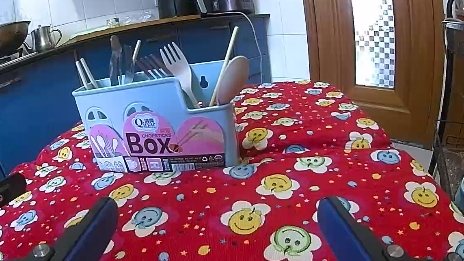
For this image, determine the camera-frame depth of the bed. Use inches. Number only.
bed not visible
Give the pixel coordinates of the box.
(159, 126)
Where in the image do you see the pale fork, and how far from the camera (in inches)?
(177, 67), 11.6 in
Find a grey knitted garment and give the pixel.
not visible
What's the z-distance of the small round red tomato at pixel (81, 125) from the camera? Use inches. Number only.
no small round red tomato visible
